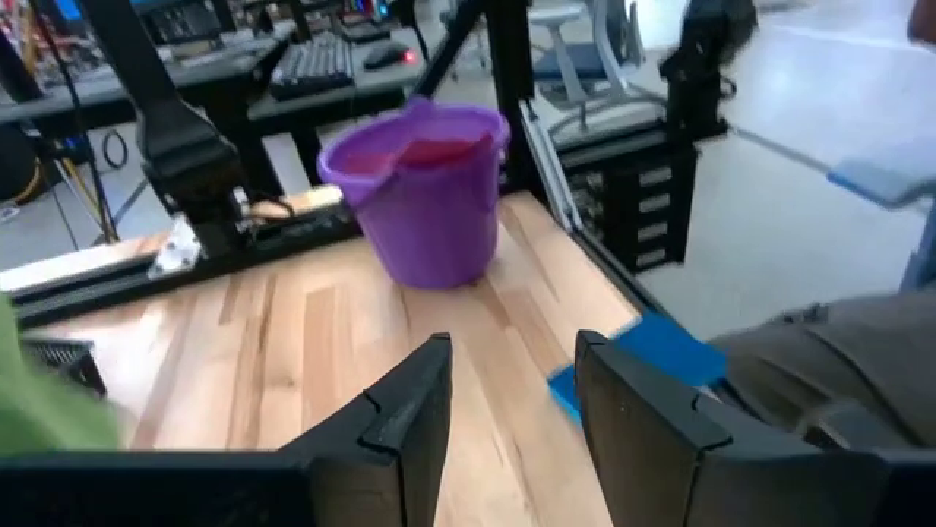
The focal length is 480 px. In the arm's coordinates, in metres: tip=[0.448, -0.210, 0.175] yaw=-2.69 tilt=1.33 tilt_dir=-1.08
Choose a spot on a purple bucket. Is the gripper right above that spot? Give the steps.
Purple bucket: pixel (426, 182)
Going straight down, the gripper lands: below the image
Error right in the image ≈ -0.057 m
Error up in the image ≈ 0.267 m
Image right, in the arm's axes = (cos(yaw), sin(yaw)) = (cos(-2.69), sin(-2.69)) = (-0.900, -0.436)
Image up, in the arm's axes = (-sin(yaw), cos(yaw)) = (0.436, -0.900)
Move = error right · image right + error up · image up = -0.057 · (-0.900, -0.436) + 0.267 · (0.436, -0.900) = (0.168, -0.215) m
New position = tip + move = (0.448, -0.210) + (0.168, -0.215) = (0.616, -0.425) m
Length of the move = √(0.168² + (-0.215)²) = 0.273 m
Lined up (within 0.02 m)? 0.273 ≥ 0.02, so no
